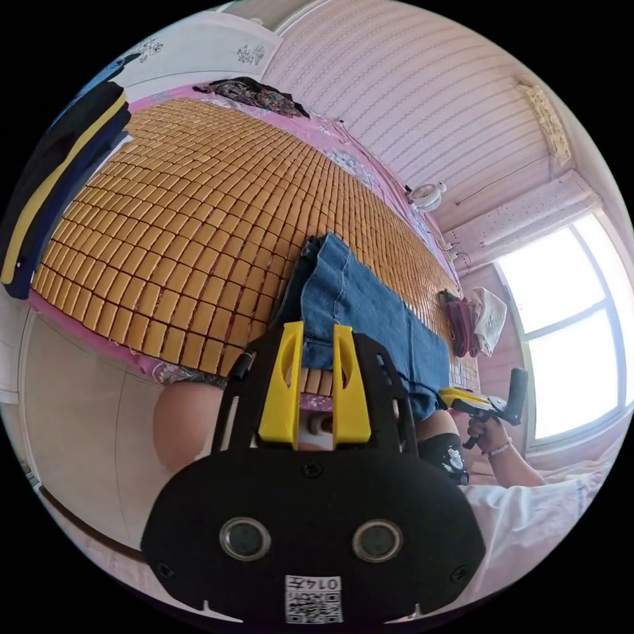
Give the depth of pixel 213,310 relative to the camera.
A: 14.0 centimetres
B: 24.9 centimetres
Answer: B
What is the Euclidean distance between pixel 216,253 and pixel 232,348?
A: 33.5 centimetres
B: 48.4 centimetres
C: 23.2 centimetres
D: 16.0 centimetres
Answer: D
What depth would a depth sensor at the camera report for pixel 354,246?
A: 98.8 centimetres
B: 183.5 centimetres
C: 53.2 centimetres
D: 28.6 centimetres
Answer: C
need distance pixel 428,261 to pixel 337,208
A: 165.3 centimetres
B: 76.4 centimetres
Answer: B
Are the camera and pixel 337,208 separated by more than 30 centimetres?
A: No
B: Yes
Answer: B
